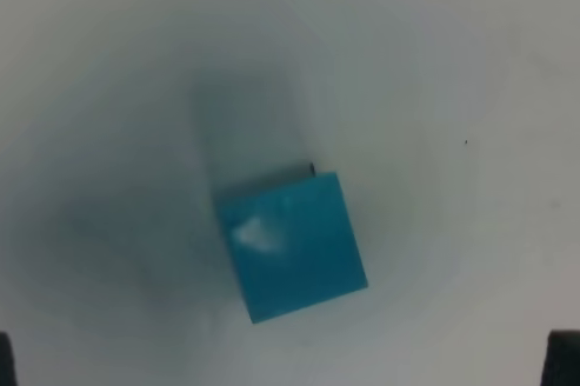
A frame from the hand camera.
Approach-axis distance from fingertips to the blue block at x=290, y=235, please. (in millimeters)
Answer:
103 millimeters.
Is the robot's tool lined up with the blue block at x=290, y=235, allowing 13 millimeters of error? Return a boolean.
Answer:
False
